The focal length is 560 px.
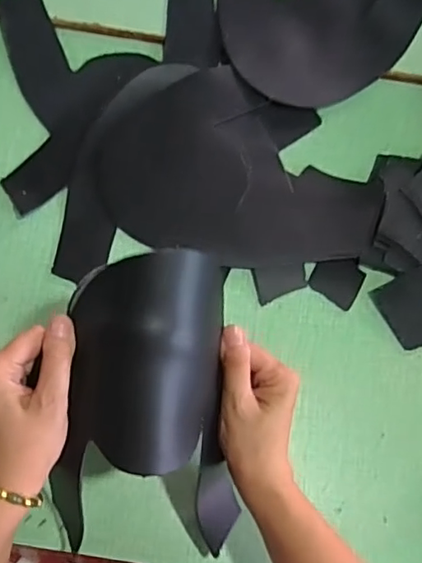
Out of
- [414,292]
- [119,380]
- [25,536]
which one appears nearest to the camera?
[119,380]

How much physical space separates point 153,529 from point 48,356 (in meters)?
0.20

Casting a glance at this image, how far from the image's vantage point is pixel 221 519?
45.2cm

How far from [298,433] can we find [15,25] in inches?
20.00

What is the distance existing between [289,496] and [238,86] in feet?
1.35

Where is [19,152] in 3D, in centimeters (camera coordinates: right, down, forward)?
(-19.4, -12.7, 55.4)

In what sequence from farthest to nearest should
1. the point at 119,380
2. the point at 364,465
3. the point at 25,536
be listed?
the point at 364,465 > the point at 25,536 > the point at 119,380

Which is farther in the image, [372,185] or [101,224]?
[372,185]

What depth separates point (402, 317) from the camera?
566 millimetres

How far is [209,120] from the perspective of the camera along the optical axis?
0.59m

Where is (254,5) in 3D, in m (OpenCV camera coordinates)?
(0.039, -0.294, 0.666)

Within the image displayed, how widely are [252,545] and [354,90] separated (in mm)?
467

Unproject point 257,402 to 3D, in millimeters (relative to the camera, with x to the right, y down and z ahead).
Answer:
(30, 88, 406)

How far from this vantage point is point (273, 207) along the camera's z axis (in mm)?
580

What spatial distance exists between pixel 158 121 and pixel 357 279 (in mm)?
248

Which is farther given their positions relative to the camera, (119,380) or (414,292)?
(414,292)

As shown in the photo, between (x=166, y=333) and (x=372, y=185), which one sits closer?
(x=166, y=333)

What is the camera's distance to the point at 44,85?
1.921ft

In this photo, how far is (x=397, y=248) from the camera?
581 mm

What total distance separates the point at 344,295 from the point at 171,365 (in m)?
0.25

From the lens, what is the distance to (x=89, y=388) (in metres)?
0.36

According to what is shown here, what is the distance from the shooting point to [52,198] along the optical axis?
0.54m

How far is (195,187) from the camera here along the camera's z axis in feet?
1.87
